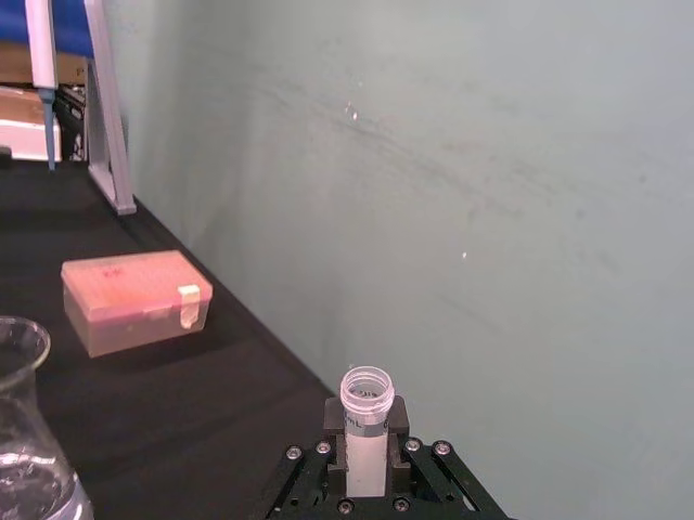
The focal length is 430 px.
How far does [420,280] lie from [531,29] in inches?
16.34

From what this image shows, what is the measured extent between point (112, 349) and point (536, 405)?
594 millimetres

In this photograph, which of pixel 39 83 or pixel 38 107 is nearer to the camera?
pixel 39 83

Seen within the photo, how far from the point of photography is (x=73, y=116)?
1.448m

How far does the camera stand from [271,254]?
1.036 m

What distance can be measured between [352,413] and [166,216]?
1.394m

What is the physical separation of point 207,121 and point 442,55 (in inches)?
27.60

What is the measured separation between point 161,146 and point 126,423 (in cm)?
118.7

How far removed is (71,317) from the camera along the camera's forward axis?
408 mm

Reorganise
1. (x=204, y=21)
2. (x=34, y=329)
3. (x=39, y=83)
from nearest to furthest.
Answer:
(x=34, y=329) → (x=39, y=83) → (x=204, y=21)

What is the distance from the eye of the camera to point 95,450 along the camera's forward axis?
31.1cm

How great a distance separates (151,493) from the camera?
29.6 cm

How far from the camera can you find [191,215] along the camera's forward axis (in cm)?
127.4

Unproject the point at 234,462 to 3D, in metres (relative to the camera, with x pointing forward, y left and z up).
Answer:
(0.336, 0.088, -0.159)

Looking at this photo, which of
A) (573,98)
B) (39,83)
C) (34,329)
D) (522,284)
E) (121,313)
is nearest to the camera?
(34,329)

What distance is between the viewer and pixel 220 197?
1.150 m

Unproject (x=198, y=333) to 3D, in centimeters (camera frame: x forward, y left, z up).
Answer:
(45.0, 15.5, -7.6)

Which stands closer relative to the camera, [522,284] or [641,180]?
[641,180]

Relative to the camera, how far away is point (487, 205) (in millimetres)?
659

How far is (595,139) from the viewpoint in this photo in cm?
54.5

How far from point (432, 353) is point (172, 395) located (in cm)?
50.8

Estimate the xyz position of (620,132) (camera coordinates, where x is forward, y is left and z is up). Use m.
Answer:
(0.525, -0.341, 0.159)
